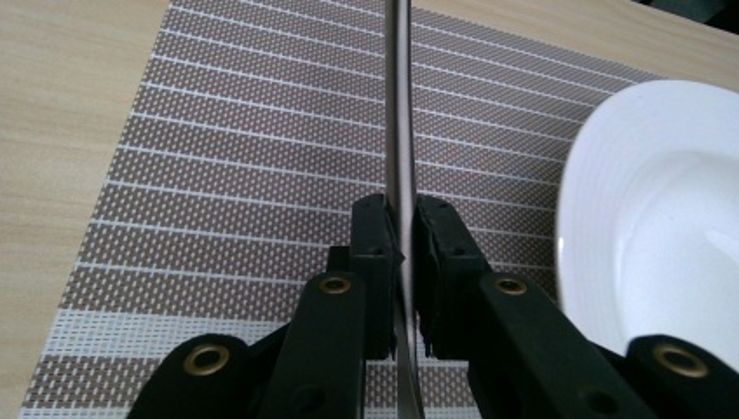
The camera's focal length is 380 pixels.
Q1. Could you tell me how far apart the spot at (225, 301) and the spot at (401, 316) really are? (in millimeters) Leave out the unit.
A1. 54

Q2. The spot at (401, 316) nearer to the lens than the spot at (577, 170)? Reply YES or NO.
A2. YES

Q3. Give the depth of the spot at (225, 301) relative to the camera. (in millimeters) Leave out the unit.
A3. 110

Q4. From this vantage point, how far off is the spot at (685, 68)? (in millimeters) Leave out the unit.
A4. 236

Q5. Please tell me the depth of the spot at (23, 364) as seen from the camera. (in millimeters) Leave out the unit.
A5. 92

Q6. What depth does the camera see the spot at (30, 299) at? (in millimeters) Leave out the unit.
A6. 97

Q7. what is distance of the spot at (644, 205) to the camera
(in millimeters) Leave out the unit.
A7. 152

